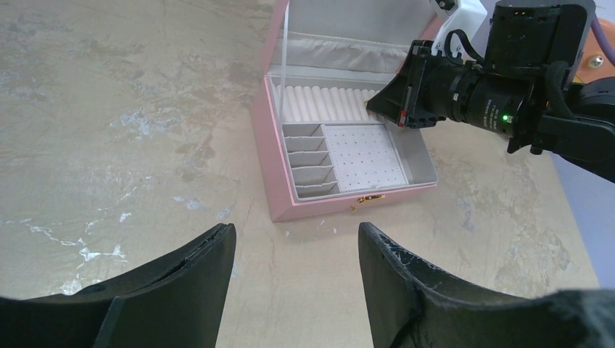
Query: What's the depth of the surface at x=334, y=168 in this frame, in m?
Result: 0.383m
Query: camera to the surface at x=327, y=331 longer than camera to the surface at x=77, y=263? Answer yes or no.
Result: yes
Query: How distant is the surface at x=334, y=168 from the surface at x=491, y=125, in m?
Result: 0.173m
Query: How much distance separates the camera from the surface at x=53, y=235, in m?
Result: 0.310m
